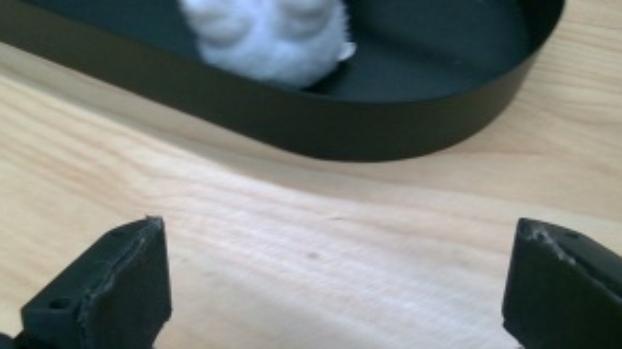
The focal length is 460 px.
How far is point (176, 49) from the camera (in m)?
0.189
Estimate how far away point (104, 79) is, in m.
0.180
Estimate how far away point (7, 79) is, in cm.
18.2
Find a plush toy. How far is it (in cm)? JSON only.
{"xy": [276, 28], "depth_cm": 14.5}
